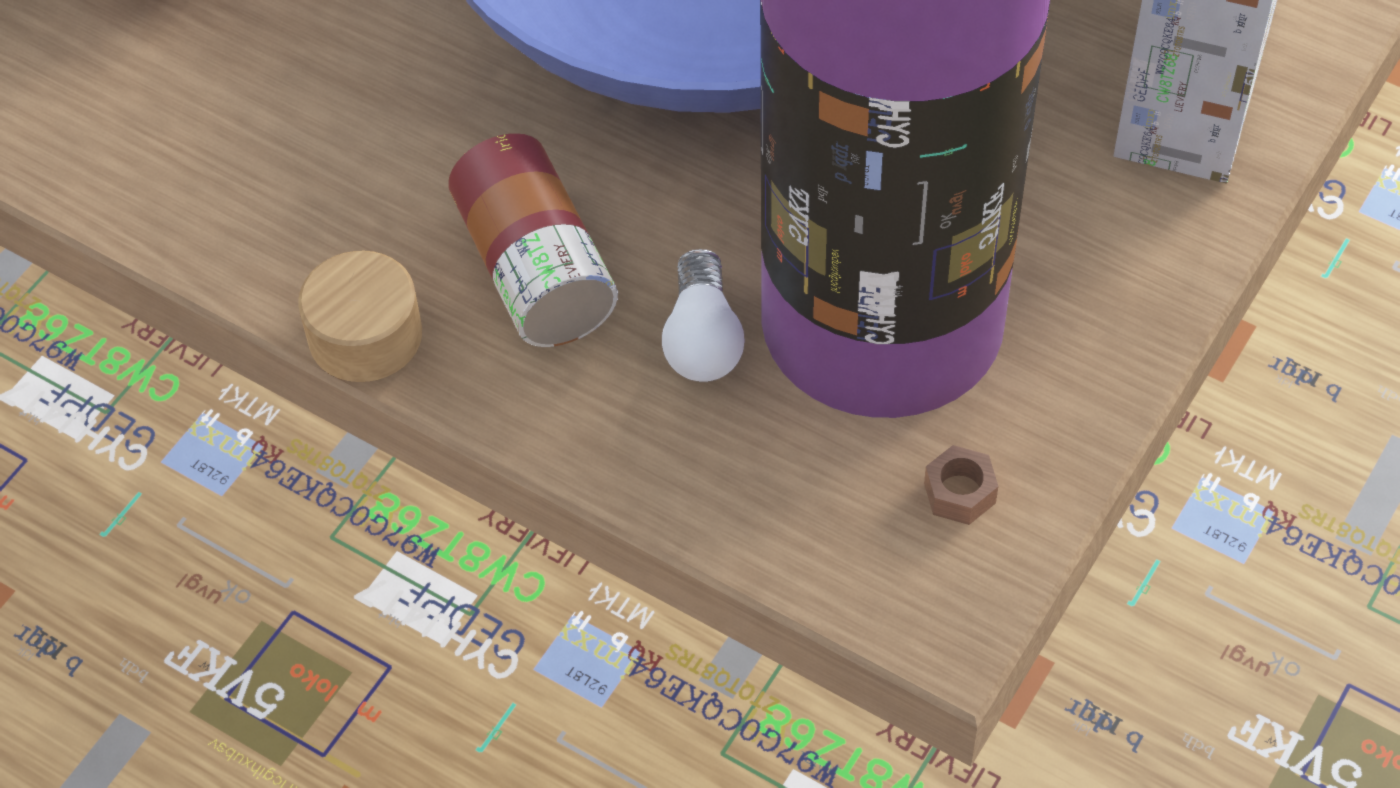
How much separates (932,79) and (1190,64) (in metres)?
0.17

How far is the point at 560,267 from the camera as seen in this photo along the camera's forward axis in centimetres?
76.2

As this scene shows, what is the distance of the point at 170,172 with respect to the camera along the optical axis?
827 millimetres

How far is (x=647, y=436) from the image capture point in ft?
2.52

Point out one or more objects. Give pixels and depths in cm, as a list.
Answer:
- battery [532,240]: 76.8 cm
- nut [965,467]: 75.3 cm

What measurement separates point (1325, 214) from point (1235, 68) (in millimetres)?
854

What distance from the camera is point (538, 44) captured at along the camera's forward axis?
78.9cm

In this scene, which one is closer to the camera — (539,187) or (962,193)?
(962,193)

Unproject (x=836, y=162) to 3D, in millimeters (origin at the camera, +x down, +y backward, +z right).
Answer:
(-62, -672, 36)

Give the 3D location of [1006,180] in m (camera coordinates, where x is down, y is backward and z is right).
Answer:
(-0.059, -0.693, 0.084)

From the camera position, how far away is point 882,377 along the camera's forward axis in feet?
2.46

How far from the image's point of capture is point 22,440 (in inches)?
59.88

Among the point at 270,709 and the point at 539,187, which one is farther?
the point at 270,709

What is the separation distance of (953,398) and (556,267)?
5.01 inches

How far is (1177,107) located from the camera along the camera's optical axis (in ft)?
2.60

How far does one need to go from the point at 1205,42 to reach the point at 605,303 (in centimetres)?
19.9

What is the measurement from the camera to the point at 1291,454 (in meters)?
1.50

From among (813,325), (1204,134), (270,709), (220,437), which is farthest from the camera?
(220,437)
